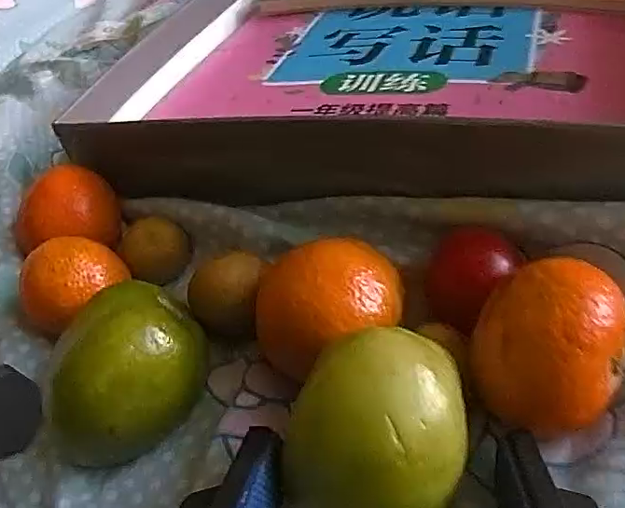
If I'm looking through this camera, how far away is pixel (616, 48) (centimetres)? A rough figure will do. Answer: 21 cm
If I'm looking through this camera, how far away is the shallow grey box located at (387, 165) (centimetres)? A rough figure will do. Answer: 16 cm
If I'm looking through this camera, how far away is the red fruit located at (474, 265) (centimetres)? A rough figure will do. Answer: 14 cm
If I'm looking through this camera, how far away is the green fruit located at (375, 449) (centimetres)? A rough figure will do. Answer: 10 cm
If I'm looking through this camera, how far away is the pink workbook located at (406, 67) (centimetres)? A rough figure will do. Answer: 23 cm
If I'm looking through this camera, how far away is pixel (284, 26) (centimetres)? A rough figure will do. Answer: 30 cm
